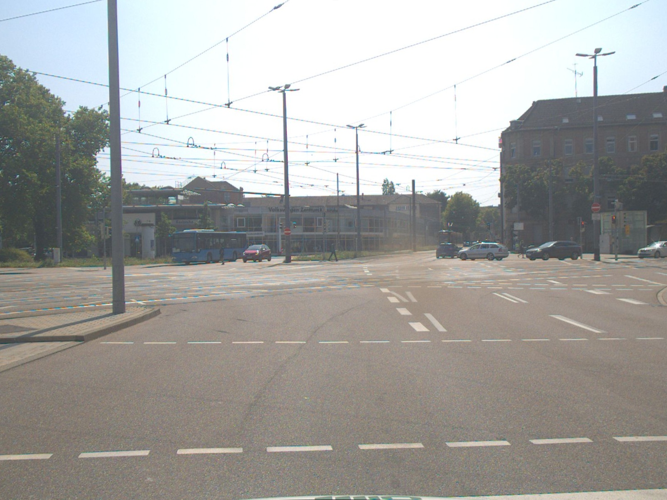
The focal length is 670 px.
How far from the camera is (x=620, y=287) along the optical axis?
76.4 ft

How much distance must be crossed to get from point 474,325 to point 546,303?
5.52 meters

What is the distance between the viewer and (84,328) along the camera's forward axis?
1150cm

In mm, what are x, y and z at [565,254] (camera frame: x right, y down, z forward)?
(18237, 336, 52950)

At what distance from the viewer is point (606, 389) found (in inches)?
291

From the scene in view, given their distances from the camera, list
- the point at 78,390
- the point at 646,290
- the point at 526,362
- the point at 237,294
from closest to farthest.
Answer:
the point at 78,390 < the point at 526,362 < the point at 237,294 < the point at 646,290

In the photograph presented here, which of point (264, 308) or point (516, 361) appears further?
point (264, 308)

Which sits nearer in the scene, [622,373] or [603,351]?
[622,373]

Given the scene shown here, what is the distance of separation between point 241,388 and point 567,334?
7165 millimetres

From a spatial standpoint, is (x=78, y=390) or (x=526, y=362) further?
(x=526, y=362)

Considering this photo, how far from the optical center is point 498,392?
7.18 m

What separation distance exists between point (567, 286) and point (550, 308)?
730 centimetres

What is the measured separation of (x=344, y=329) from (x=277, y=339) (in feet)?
6.12

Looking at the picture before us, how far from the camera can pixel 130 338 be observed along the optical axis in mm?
11131

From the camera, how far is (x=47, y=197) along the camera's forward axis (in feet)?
227

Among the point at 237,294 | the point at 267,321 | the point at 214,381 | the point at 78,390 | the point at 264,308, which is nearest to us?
the point at 78,390

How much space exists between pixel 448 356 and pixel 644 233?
67.3 m

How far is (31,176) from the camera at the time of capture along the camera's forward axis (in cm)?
6160

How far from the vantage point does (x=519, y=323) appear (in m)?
13.6

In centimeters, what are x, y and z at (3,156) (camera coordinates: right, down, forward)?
(-3352, -902, 6821)

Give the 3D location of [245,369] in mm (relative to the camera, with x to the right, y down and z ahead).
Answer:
(-1097, 1424, 8421)

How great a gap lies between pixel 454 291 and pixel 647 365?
1295 centimetres

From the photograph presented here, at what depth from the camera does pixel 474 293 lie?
20973 millimetres
